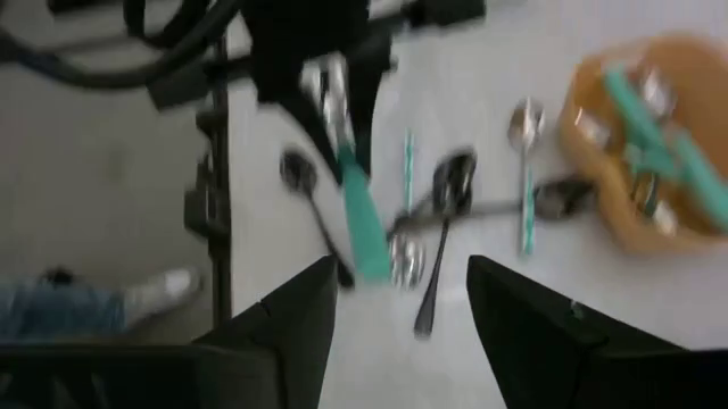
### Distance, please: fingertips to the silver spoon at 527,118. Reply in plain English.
approx 14.3 inches

